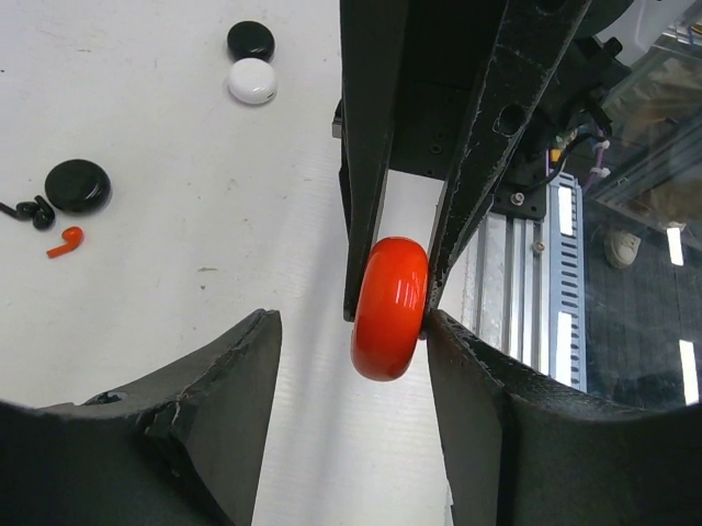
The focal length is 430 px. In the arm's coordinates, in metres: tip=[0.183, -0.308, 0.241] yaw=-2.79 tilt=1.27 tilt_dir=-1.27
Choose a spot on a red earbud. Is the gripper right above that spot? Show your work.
Red earbud: at (71, 235)
Where the gripper would land: (351, 319)
Offset right in the picture ~ -0.202 m
Offset up in the picture ~ 0.116 m
Picture right, in the arm's axes = (cos(yaw), sin(yaw)) = (cos(-2.79), sin(-2.79)) = (-0.939, -0.344)
Picture up, in the arm's axes = (-sin(yaw), cos(yaw)) = (0.344, -0.939)
Move = offset right * picture right + offset up * picture up = -0.202 * (-0.939, -0.344) + 0.116 * (0.344, -0.939) = (0.230, -0.039) m
Target = tip + move = (0.183, -0.308) + (0.230, -0.039) = (0.413, -0.347) m
Distance to move = sqrt(0.230**2 + (-0.039)**2) = 0.233 m
Lined up (within 0.02 m)? 0.233 >= 0.02, so no
